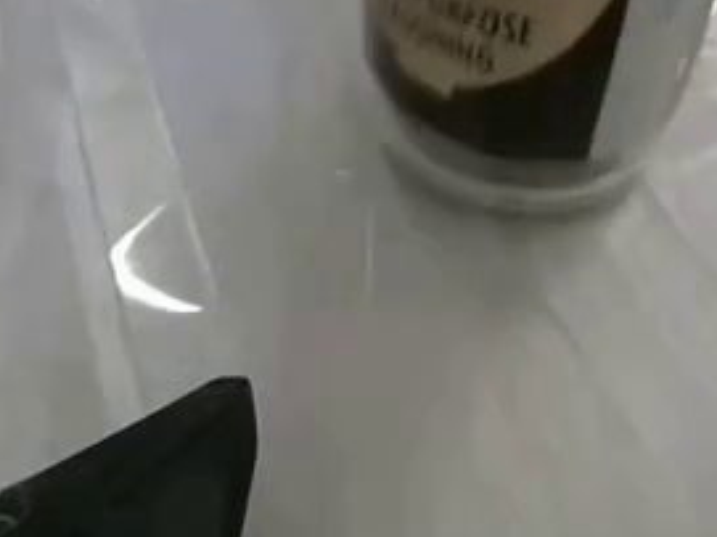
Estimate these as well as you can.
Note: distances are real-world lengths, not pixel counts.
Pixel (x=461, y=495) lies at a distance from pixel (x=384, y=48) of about 71 mm.
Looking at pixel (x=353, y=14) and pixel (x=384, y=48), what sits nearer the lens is pixel (x=384, y=48).
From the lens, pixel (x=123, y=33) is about 188 mm away.
